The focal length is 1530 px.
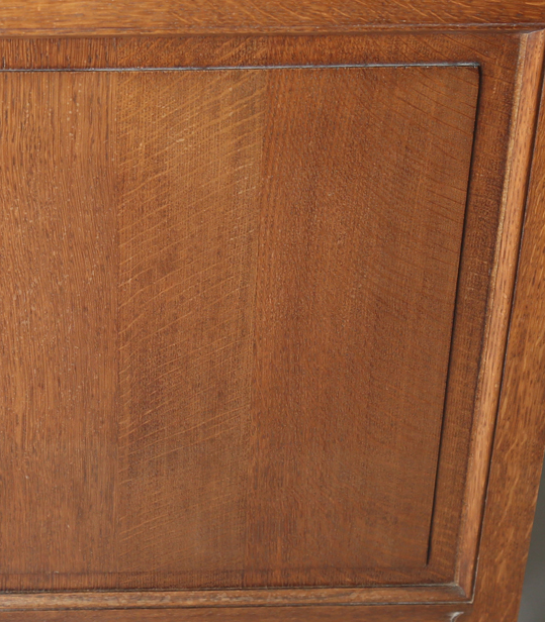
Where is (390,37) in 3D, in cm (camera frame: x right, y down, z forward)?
(9, -22, 121)

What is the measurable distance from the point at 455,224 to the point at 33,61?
0.39 m

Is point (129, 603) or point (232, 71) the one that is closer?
point (232, 71)

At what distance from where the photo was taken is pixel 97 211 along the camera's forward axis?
1300 millimetres

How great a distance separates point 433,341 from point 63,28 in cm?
46

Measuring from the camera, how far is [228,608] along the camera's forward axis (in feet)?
5.18

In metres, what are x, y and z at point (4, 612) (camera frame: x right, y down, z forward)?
(-0.27, 0.31, 1.56)

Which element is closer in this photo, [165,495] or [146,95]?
[146,95]

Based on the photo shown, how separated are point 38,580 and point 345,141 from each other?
0.59 m

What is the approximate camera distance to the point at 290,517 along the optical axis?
1529mm

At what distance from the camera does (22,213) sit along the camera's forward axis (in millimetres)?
1294

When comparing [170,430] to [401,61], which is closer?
[401,61]

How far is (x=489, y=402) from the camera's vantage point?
1.43 metres

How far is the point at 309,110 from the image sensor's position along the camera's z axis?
125 centimetres

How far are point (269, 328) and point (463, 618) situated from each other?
421 millimetres

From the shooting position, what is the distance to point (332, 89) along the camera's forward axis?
1.24 m

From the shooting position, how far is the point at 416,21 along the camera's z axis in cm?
119

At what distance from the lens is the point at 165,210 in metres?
1.31

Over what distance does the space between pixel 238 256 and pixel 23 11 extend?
302mm

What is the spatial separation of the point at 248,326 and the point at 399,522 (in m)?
0.29

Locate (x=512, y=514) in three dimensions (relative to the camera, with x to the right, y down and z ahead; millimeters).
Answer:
(231, 197, 1504)
